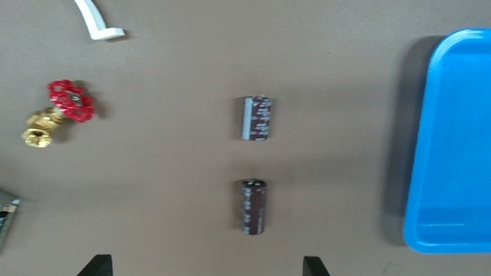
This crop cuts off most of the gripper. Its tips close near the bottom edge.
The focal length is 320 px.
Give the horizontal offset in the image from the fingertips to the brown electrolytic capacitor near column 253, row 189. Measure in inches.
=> right: 1.6 in
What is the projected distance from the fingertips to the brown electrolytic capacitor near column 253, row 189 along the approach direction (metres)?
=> 0.209 m
